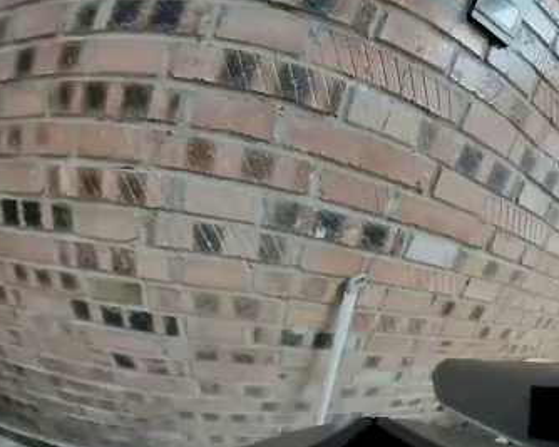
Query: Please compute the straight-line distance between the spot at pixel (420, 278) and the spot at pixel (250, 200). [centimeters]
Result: approx. 34.0 cm
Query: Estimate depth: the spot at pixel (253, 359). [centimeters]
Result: approx. 48.9 cm
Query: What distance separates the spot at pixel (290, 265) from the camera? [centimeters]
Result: approx. 42.6 cm
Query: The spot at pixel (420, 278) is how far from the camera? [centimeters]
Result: approx. 42.9 cm
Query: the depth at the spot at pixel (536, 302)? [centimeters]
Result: approx. 44.3 cm
